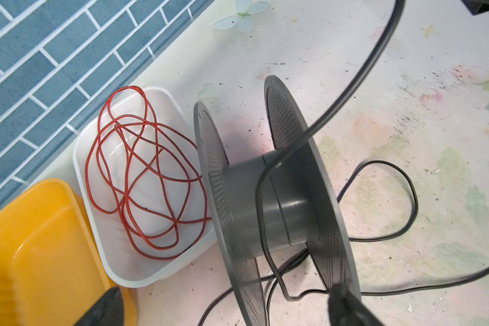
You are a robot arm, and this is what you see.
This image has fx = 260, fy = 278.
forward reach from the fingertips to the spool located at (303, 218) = 4 inches
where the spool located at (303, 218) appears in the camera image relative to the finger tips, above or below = above
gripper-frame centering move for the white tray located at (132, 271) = 4 inches to the left, then 7 inches down
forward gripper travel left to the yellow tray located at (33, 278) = 8 inches
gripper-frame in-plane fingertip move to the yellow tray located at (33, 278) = 10 inches to the left, then 9 inches down
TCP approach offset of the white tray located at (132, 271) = 6 inches
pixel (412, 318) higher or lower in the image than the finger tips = lower
